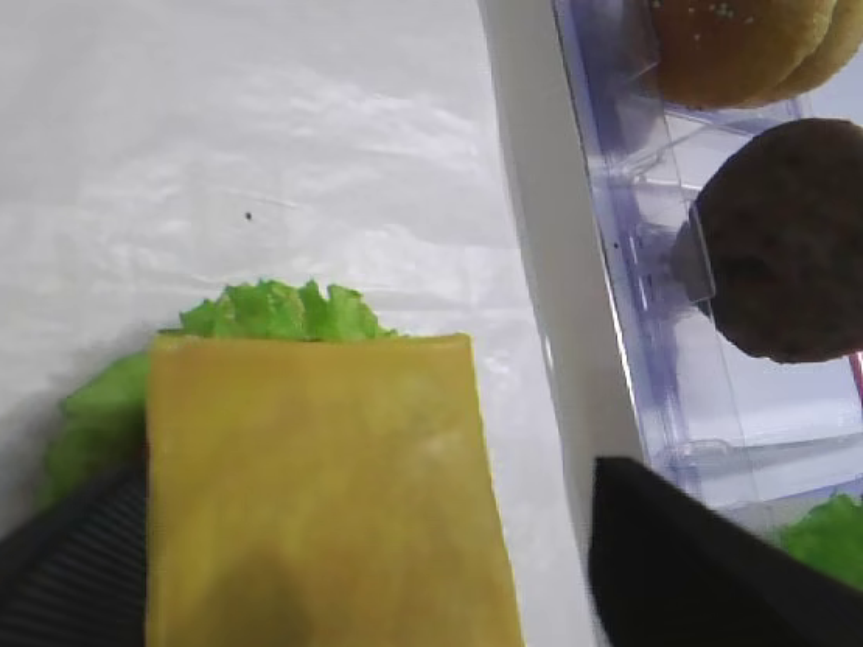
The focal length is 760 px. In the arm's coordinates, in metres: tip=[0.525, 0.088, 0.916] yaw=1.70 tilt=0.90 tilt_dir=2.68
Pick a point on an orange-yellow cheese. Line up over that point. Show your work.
Orange-yellow cheese: pixel (319, 528)
Going straight down, the gripper lands at: (268, 530)
Offset right in the image ≈ 0.011 m
Offset up in the image ≈ 0.002 m
Image right, in the arm's axes = (cos(yaw), sin(yaw)) = (cos(1.70), sin(1.70)) = (-0.129, 0.992)
Image up, in the arm's axes = (-sin(yaw), cos(yaw)) = (-0.992, -0.129)
Move = offset right × image right + offset up × image up = 0.011 × (-0.129, 0.992) + 0.002 × (-0.992, -0.129) = (-0.003, 0.011) m
Goal = tip + move = (0.525, 0.088) + (-0.003, 0.011) = (0.522, 0.099) m
Distance to move = √((-0.003)² + 0.011²) = 0.011 m
Lined up before the move (within 0.02 m)? 0.011 < 0.02, so yes
